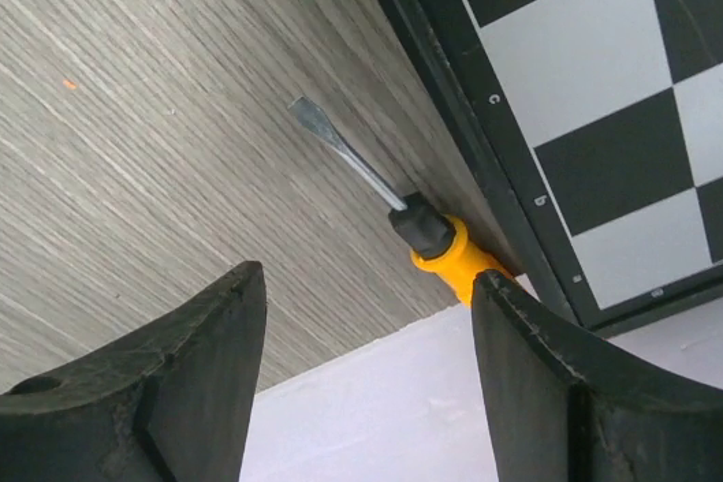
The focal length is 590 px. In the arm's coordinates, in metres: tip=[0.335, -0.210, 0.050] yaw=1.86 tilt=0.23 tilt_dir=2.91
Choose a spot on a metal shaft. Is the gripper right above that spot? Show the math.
Metal shaft: pixel (310, 114)
Where the gripper would land: (353, 195)
Gap right in the image ~ -0.011 m
Gap up in the image ~ 0.031 m
Image right, in the arm's axes = (cos(yaw), sin(yaw)) = (cos(1.86), sin(1.86)) = (-0.285, 0.958)
Image up, in the arm's axes = (-sin(yaw), cos(yaw)) = (-0.958, -0.285)
Move = gap right * image right + gap up * image up = -0.011 * (-0.285, 0.958) + 0.031 * (-0.958, -0.285) = (-0.027, -0.019) m
New position = tip + move = (0.335, -0.210) + (-0.027, -0.019) = (0.308, -0.229) m
Length of the move = sqrt((-0.027)**2 + (-0.019)**2) = 0.033 m
Lined up (within 0.02 m)? 0.033 >= 0.02, so no
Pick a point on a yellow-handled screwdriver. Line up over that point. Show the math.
Yellow-handled screwdriver: pixel (447, 256)
Where the gripper would land: (353, 195)
Gap right in the image ~ 0.027 m
Gap up in the image ~ -0.012 m
Image right, in the arm's axes = (cos(yaw), sin(yaw)) = (cos(1.86), sin(1.86)) = (-0.285, 0.958)
Image up, in the arm's axes = (-sin(yaw), cos(yaw)) = (-0.958, -0.285)
Move = gap right * image right + gap up * image up = 0.027 * (-0.285, 0.958) + (-0.012) * (-0.958, -0.285) = (0.004, 0.029) m
New position = tip + move = (0.335, -0.210) + (0.004, 0.029) = (0.339, -0.181) m
Length of the move = sqrt(0.004**2 + 0.029**2) = 0.029 m
Lined up before moving (within 0.02 m)? 0.029 >= 0.02, so no
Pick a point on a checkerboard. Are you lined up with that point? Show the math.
Checkerboard: pixel (716, 14)
Where the gripper would land: (353, 195)
Gap right in the image ~ 0.078 m
Gap up in the image ~ 0.061 m
Image right, in the arm's axes = (cos(yaw), sin(yaw)) = (cos(1.86), sin(1.86)) = (-0.285, 0.958)
Image up, in the arm's axes = (-sin(yaw), cos(yaw)) = (-0.958, -0.285)
Move = gap right * image right + gap up * image up = 0.078 * (-0.285, 0.958) + 0.061 * (-0.958, -0.285) = (-0.081, 0.057) m
New position = tip + move = (0.335, -0.210) + (-0.081, 0.057) = (0.254, -0.153) m
Length of the move = sqrt((-0.081)**2 + 0.057**2) = 0.099 m
Lined up (within 0.02 m)? 0.099 >= 0.02, so no
